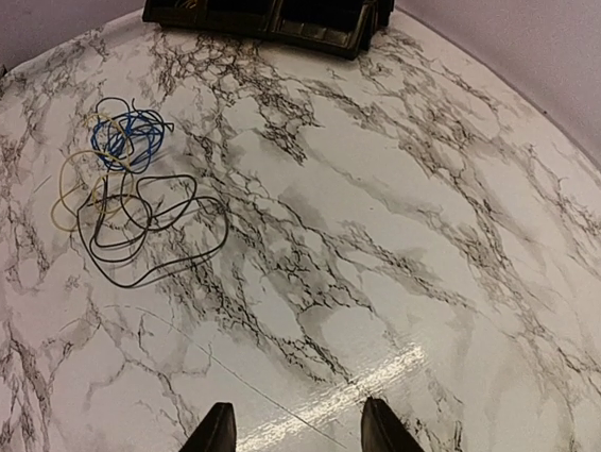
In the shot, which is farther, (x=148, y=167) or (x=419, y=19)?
(x=419, y=19)

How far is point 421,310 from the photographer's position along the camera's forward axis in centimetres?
25.9

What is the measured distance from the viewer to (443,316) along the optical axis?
0.837 ft

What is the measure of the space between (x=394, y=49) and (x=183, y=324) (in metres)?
0.434

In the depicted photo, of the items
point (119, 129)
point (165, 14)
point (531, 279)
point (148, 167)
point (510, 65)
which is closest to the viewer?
point (531, 279)

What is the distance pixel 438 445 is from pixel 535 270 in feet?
0.557

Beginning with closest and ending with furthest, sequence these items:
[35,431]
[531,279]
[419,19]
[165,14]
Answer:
[35,431] < [531,279] < [165,14] < [419,19]

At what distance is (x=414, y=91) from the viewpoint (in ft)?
1.315

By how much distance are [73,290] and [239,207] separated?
165 mm

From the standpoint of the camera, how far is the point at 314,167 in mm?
337

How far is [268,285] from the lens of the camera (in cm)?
27.4

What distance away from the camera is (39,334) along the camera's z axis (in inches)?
9.81

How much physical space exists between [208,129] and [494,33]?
41.5 centimetres

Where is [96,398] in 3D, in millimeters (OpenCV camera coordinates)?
(-153, 128, 224)

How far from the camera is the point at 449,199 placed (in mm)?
314

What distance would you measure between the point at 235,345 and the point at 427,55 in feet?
1.435

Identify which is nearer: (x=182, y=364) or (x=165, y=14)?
(x=182, y=364)

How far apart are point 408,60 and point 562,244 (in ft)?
0.993

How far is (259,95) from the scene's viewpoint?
0.402 meters

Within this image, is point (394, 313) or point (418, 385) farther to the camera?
point (394, 313)

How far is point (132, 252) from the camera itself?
0.958 feet

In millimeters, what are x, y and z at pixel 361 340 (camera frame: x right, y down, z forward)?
(43, 81, 248)

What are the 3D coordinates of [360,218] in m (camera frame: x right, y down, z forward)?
(0.050, -0.006, 0.305)
